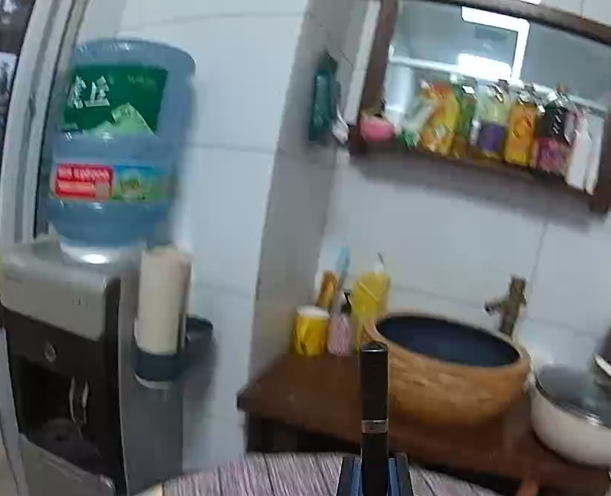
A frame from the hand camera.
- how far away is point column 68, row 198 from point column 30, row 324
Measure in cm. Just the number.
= 25.2
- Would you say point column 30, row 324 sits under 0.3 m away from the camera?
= nope
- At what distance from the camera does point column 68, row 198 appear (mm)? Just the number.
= 747
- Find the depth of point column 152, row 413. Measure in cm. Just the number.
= 87.0
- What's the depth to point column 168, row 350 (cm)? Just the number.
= 76.4
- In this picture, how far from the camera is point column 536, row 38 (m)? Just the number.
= 1.052
